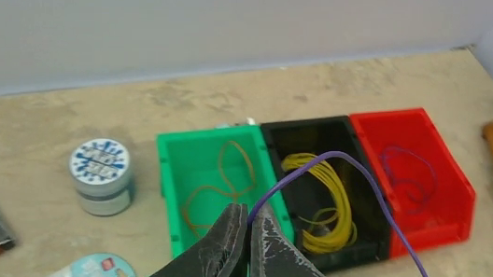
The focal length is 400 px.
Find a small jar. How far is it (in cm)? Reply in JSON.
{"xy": [101, 173], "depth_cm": 41.3}
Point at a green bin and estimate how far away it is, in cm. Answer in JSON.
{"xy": [171, 196], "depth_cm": 40.4}
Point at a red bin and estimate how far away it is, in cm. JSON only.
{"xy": [455, 184], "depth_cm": 50.8}
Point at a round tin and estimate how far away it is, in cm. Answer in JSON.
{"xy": [94, 268], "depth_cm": 42.3}
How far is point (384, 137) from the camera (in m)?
0.56
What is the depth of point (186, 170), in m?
0.49
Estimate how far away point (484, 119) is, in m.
0.69
